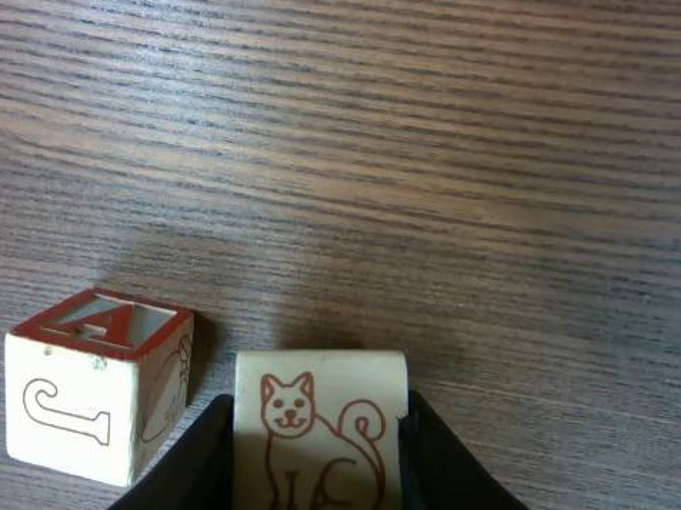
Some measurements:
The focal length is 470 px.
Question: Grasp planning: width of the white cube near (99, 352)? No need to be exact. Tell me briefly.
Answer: The estimated width of the white cube near (99, 352) is 4 centimetres.

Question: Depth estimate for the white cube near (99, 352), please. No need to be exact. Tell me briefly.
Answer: Along the camera's viewing axis, the white cube near (99, 352) is 9 centimetres out.

